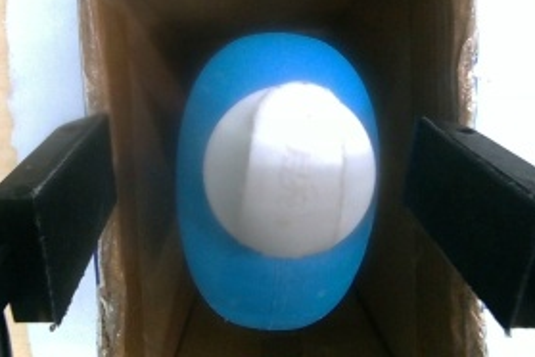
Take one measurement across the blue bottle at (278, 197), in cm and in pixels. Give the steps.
Real span: about 8.4 cm
Edge pixels: (278, 31), (278, 329)
Span in the image = 329 - 31 = 298 px
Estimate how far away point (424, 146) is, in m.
0.092
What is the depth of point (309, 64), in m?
0.116
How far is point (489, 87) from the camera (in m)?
0.259
